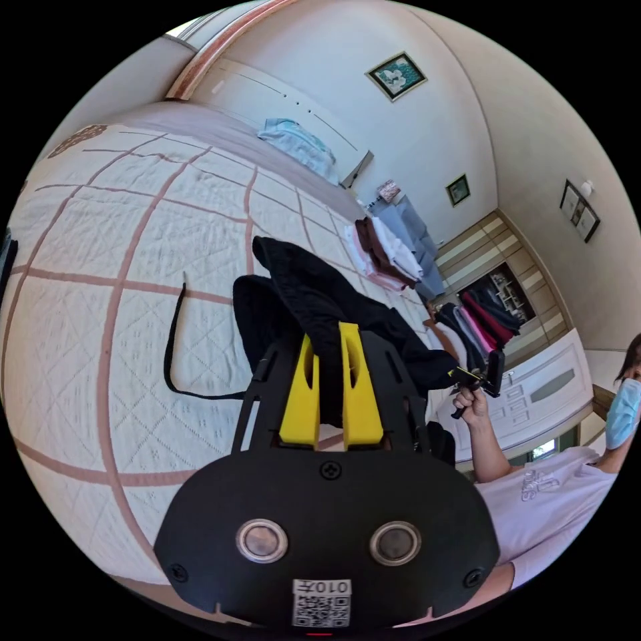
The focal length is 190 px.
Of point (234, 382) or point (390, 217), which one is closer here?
point (234, 382)

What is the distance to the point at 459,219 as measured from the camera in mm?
2645

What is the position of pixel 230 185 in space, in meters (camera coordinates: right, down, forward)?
(-0.221, -0.334, 0.334)

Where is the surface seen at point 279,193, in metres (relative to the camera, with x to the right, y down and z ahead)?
(-0.137, -0.413, 0.485)

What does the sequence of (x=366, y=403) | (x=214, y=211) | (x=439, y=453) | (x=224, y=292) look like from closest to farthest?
(x=366, y=403) → (x=224, y=292) → (x=214, y=211) → (x=439, y=453)

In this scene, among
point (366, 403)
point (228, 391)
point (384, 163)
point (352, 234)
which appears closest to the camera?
point (366, 403)

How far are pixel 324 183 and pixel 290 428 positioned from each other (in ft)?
4.81

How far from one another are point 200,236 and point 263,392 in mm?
273

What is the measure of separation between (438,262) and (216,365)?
451.3 cm

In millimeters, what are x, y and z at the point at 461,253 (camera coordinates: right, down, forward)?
(2900, -1547, 3140)

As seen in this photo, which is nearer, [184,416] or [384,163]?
[184,416]

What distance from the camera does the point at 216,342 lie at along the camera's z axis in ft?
0.60

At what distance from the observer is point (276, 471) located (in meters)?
0.05

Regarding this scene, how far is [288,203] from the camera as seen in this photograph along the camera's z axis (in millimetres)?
490

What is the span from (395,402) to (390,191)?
2550mm

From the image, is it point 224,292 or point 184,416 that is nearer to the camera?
point 184,416

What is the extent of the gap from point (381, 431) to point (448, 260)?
449.7 cm

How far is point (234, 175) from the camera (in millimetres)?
370

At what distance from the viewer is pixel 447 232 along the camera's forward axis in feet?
9.74

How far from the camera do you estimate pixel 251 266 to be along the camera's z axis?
0.892 feet

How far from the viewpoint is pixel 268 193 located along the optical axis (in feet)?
1.43

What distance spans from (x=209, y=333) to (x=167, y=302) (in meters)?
0.06

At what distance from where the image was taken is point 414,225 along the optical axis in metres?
2.34
